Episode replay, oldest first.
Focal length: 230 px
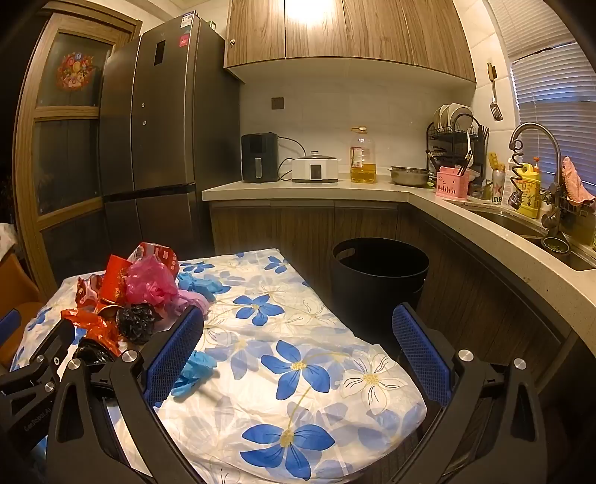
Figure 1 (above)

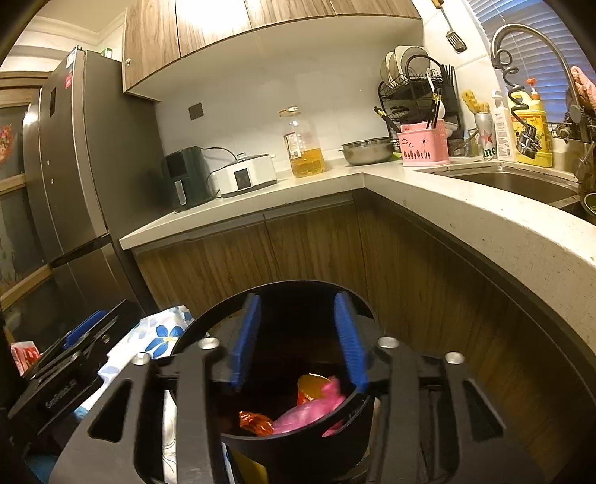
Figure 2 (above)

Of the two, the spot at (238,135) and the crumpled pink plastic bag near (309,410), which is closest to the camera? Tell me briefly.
That would be the crumpled pink plastic bag near (309,410).
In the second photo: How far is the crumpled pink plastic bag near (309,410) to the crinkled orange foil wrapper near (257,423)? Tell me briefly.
About 102 mm, straight-line.
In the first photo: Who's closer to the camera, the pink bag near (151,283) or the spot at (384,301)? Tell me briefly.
The pink bag near (151,283) is the nearer one.
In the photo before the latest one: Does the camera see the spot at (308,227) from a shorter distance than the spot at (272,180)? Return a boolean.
True
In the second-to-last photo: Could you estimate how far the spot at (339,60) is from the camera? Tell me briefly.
Its depth is about 962 mm.
